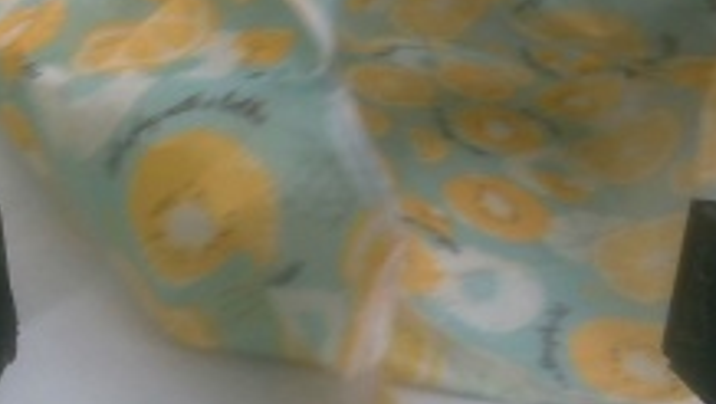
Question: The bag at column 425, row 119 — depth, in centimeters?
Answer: Somewhere near 34.3 centimeters.

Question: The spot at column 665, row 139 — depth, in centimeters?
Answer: Somewhere near 33.1 centimeters.

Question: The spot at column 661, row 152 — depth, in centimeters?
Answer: Somewhere near 33.0 centimeters.

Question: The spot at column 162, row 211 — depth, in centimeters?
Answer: Somewhere near 22.1 centimeters.

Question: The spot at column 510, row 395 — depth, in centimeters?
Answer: Somewhere near 24.1 centimeters.

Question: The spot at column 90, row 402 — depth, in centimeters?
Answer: Somewhere near 20.1 centimeters.

